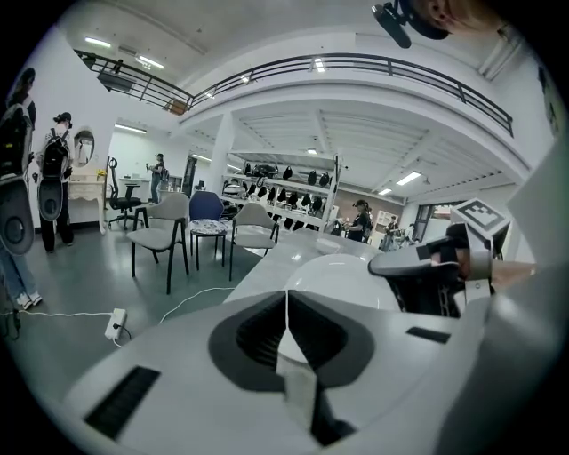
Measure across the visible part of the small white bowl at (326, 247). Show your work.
Physical size ~ 10.1 cm
Opposite edges: (316, 246), (340, 246)
Size in pixels = 340 - 316 = 24 px
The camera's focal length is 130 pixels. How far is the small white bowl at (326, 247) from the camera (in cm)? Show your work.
Distance from the camera = focal length * physical size / size in pixels = 130 * 10.1 / 24 = 54.7 cm
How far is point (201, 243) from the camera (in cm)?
195.8
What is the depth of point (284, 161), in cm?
217.5
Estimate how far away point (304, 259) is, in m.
0.467
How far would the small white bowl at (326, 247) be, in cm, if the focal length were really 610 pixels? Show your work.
Distance from the camera = focal length * physical size / size in pixels = 610 * 10.1 / 24 = 256.7 cm
